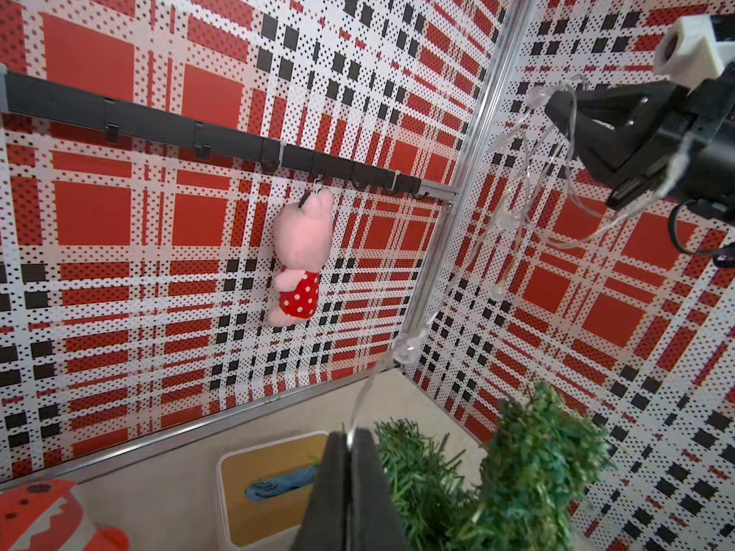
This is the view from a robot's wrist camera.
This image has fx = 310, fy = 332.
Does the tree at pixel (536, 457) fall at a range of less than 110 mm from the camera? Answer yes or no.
no
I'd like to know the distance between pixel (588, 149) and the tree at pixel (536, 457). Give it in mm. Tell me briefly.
Around 253 mm.
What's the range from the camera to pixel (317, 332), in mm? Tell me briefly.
Somewhere near 694 mm.
